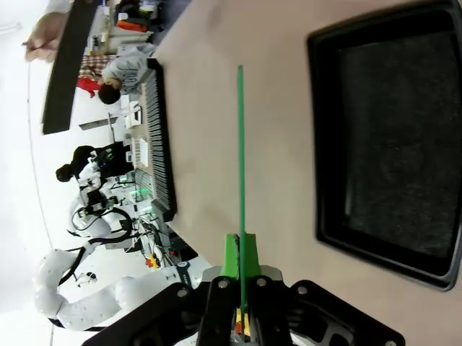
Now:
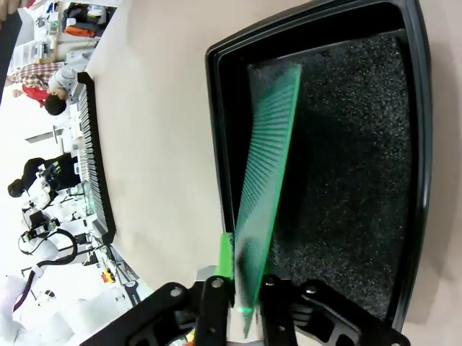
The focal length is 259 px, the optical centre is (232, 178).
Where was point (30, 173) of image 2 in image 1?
[80, 159]
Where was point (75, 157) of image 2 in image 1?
[127, 146]
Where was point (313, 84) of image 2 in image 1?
[393, 65]
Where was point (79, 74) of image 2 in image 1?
[148, 60]
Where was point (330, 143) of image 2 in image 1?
[407, 108]
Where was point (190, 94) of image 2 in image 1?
[281, 73]
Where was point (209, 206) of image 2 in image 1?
[294, 171]
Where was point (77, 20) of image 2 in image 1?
[129, 15]
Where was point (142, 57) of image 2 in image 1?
[227, 42]
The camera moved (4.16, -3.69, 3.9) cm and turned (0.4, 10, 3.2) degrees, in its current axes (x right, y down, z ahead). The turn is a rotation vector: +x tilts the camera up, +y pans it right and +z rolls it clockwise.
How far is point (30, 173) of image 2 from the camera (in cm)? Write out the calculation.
In image 1: (80, 159)
Lens distortion: too large to triangulate
Depth by eye ≈ 243.9 cm
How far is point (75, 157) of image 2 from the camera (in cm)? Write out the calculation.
In image 1: (127, 146)
Lens distortion: too large to triangulate
Depth by eye ≈ 244.5 cm
